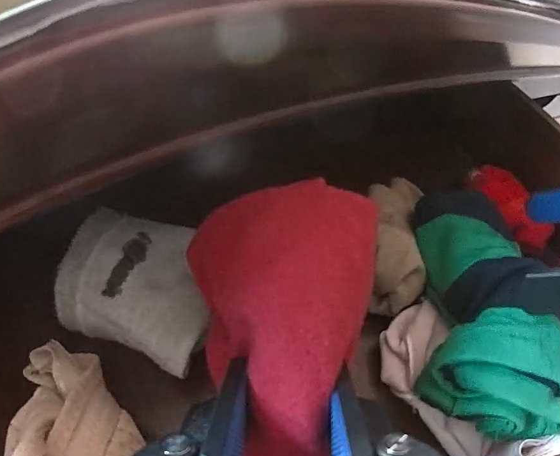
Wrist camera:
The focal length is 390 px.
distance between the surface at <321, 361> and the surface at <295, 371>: 8 millimeters.
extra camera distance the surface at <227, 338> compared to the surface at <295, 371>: 22 millimeters.
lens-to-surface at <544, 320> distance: 154 millimeters.
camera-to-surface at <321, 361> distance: 105 millimeters.
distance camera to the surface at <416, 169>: 295 millimeters.
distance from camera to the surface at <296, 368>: 105 millimeters.
